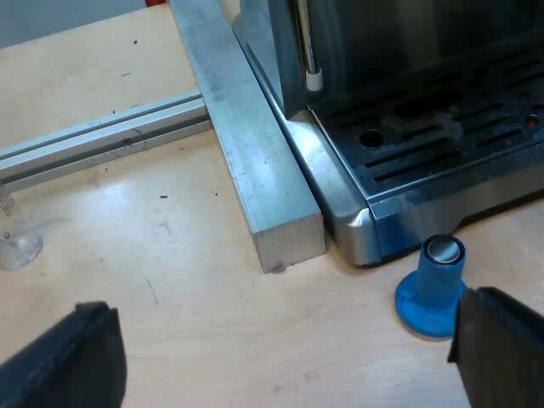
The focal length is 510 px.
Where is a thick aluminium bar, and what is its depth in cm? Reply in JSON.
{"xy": [282, 212], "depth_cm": 36.1}
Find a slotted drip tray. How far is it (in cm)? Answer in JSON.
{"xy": [467, 110], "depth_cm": 39.3}
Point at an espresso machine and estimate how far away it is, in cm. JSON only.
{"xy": [406, 102], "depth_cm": 41.0}
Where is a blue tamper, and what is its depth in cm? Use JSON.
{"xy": [427, 295], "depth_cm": 32.3}
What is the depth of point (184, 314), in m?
0.38
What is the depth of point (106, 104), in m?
0.56
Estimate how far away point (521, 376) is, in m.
0.09
